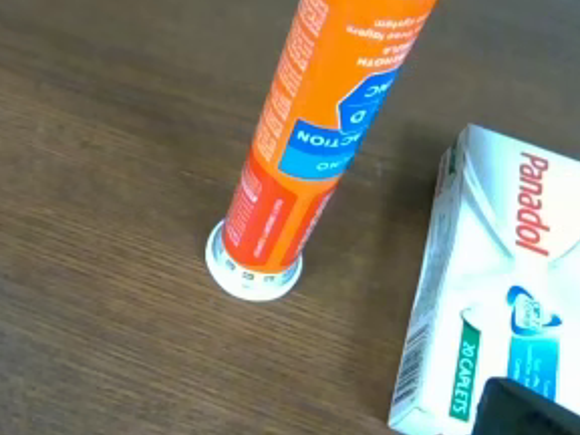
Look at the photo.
[request] distance the spot at pixel column 307, row 260 and the spot at pixel column 47, row 182
[centimeters] Answer in JSON.
[reply] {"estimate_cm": 10}
[request] which is deeper the spot at pixel column 504, row 123 or the spot at pixel column 47, row 182
Answer in JSON.
[reply] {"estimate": "spot at pixel column 504, row 123"}
[request] From this vantage point, how far off is the spot at pixel column 311, row 139 in centimeters? Answer in JSON.
[reply] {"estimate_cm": 17}
[request] What is the distance between the spot at pixel column 311, row 139 and the spot at pixel column 574, row 119, measured point to point in centimeters? Answer in JSON.
[reply] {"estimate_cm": 21}
[request] I need to know: is the spot at pixel column 11, row 272 nearer the camera than the spot at pixel column 317, row 162 is? Answer in JSON.
[reply] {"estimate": false}
[request] Camera distance of the spot at pixel column 574, row 119 in centimeters? Answer in JSON.
[reply] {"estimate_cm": 33}
[request] Let me check the distance from the spot at pixel column 11, row 272 to the spot at pixel column 317, row 162. [centimeters] Answer in JSON.
[reply] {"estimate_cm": 11}
[request] Is the spot at pixel column 307, row 260 more than 50cm from where the picture was taken? Answer in JSON.
[reply] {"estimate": false}
